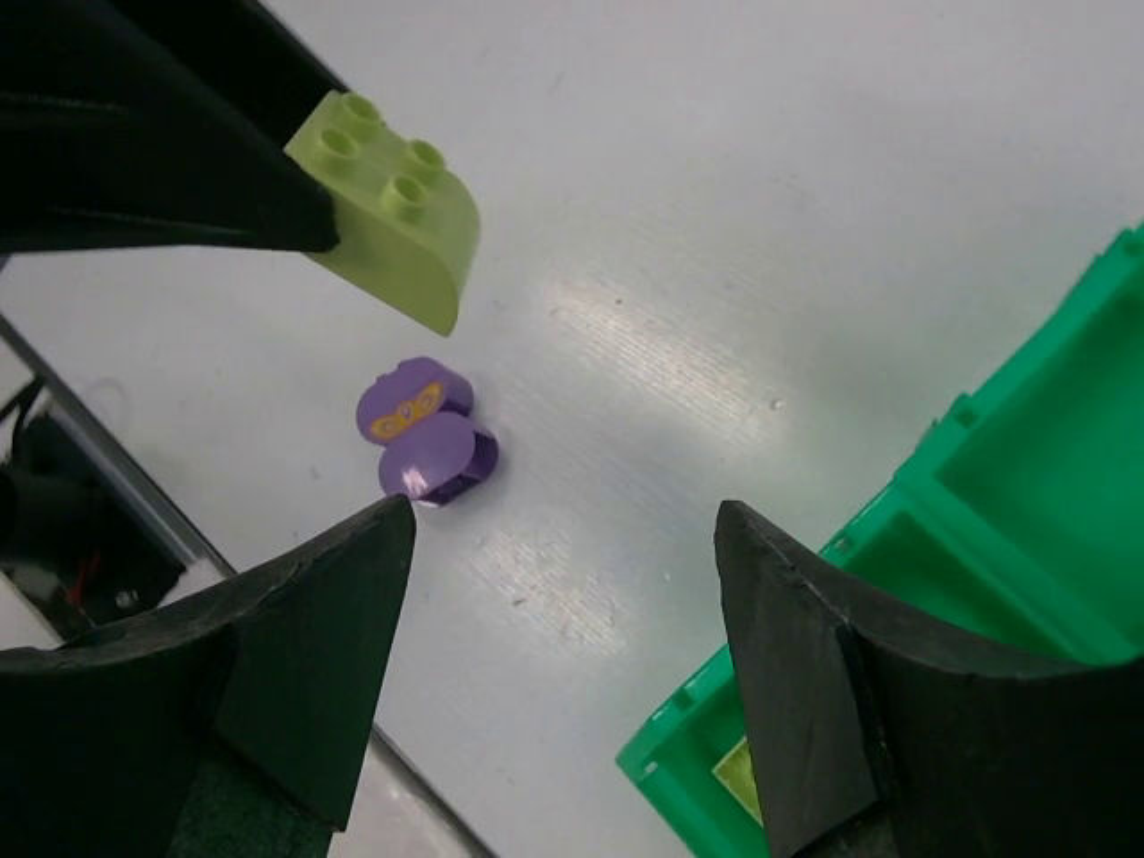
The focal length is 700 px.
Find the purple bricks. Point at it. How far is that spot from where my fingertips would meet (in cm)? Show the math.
Where the fingertips would meet: at (561, 512), depth: about 14.9 cm
Purple bricks: at (426, 433), depth: about 39.1 cm
Ahead = object depth - fingertip depth = 39.1 - 14.9 = 24.2 cm
Right of the fingertips: about -8.4 cm
Down from the fingertips: about -1.4 cm
Total distance = sqrt(ahead^2 + right^2 + down^2) = sqrt(24.2^2 + (-8.4)^2 + (-1.4)^2) = 25.7 cm
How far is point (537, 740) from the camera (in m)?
0.369
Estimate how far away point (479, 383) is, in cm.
42.4
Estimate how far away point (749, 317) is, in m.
0.377
